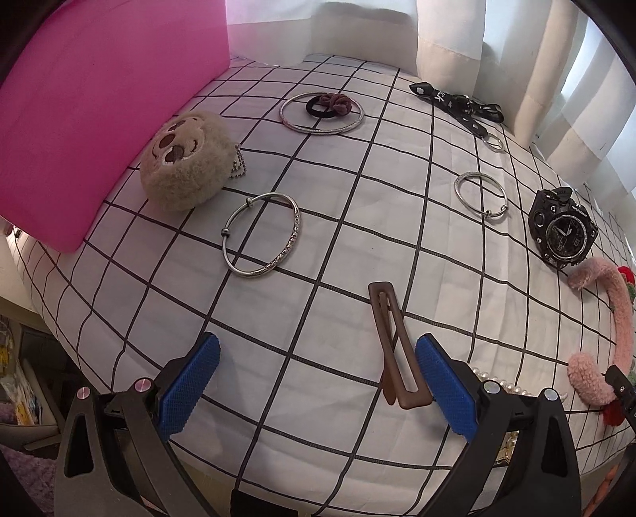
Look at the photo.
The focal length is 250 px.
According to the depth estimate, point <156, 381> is seven centimetres from the camera.
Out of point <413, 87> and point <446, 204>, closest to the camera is point <446, 204>.
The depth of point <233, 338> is eleven centimetres.
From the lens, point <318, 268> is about thirteen centimetres away.
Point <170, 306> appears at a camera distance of twelve centimetres.
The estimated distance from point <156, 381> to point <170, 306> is six centimetres.
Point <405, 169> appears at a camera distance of sixteen centimetres.
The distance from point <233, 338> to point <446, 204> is fifteen centimetres.
